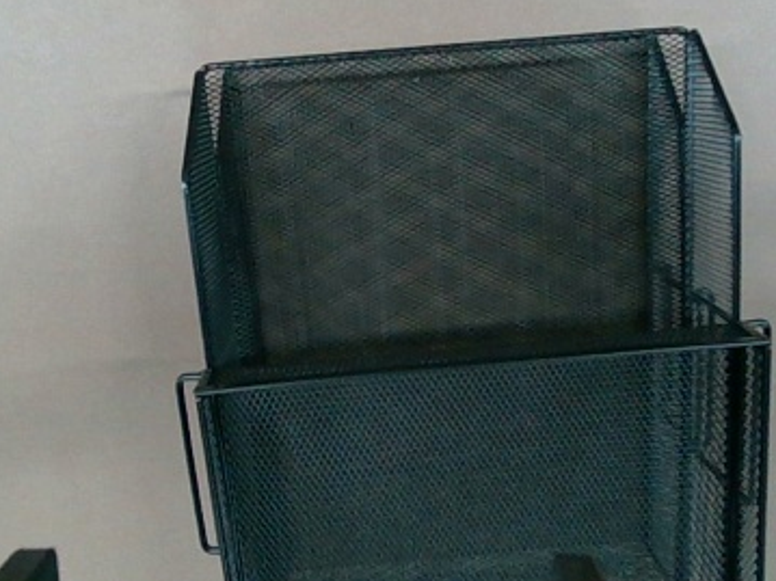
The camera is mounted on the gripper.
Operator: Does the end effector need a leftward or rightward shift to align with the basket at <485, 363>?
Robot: right
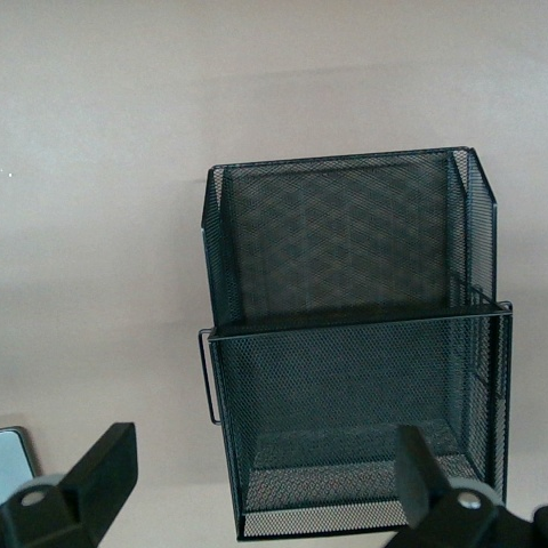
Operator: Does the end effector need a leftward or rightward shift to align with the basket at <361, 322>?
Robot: right
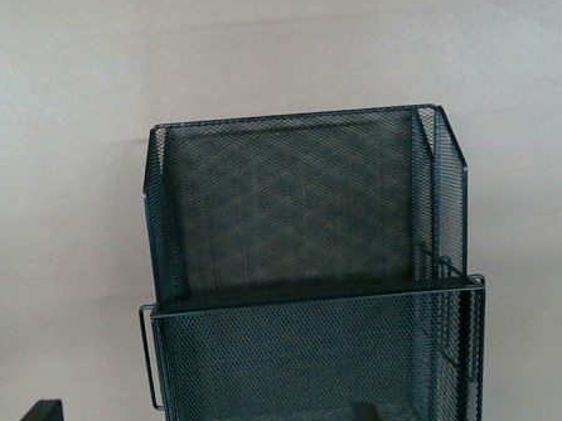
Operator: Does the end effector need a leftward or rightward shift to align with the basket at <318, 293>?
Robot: right
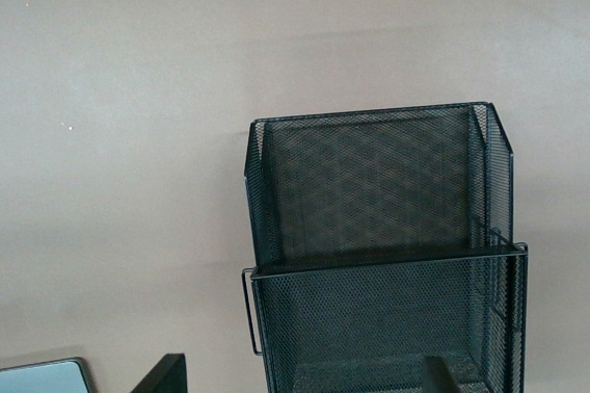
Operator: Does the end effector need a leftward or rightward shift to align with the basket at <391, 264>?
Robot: right
